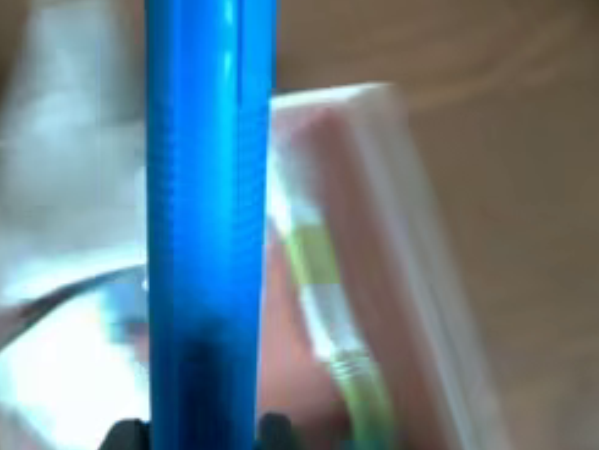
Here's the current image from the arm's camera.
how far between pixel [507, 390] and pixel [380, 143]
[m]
Approx. 0.163 metres
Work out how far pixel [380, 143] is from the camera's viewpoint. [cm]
Approx. 49.6 centimetres
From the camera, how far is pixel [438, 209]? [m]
Approx. 0.504 metres
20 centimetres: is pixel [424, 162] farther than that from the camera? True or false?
True
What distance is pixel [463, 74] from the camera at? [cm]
Approx. 54.0 centimetres
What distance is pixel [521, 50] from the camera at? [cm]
Approx. 56.9 centimetres
